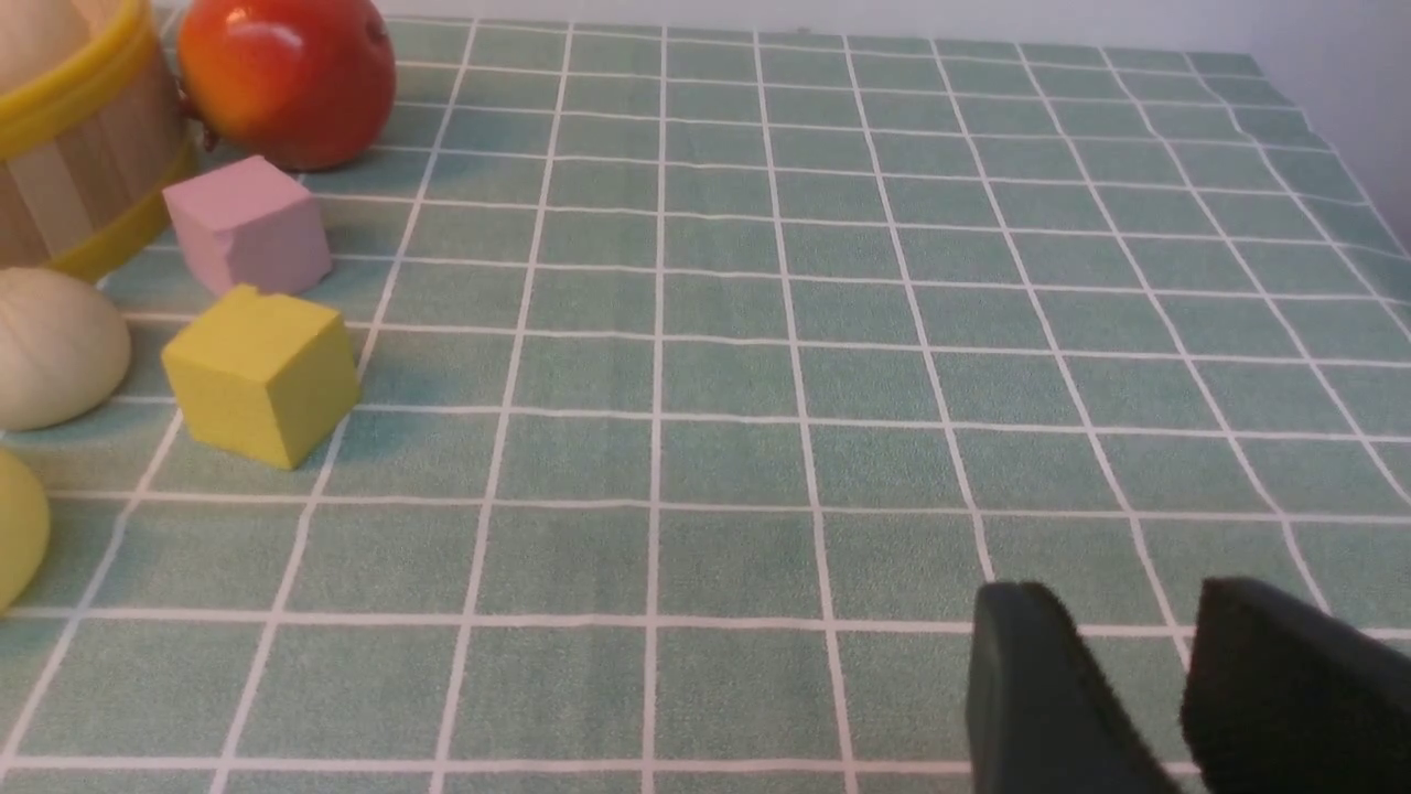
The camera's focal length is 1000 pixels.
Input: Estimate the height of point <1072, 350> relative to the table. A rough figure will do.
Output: It's 0 millimeters up.
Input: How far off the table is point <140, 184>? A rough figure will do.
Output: It's 21 millimeters up.
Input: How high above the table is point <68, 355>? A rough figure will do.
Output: Its height is 24 millimeters.
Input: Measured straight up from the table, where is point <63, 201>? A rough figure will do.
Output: It's 32 millimeters up.
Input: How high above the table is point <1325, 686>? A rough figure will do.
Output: Its height is 142 millimeters.
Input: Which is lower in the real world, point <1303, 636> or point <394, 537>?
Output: It's point <394, 537>.
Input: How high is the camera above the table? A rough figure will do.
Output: It's 223 millimeters up.
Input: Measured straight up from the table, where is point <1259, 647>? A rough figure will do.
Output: Its height is 137 millimeters.
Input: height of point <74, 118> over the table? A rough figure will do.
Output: Its height is 55 millimeters.
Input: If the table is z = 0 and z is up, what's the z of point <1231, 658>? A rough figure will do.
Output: Its height is 133 millimeters.
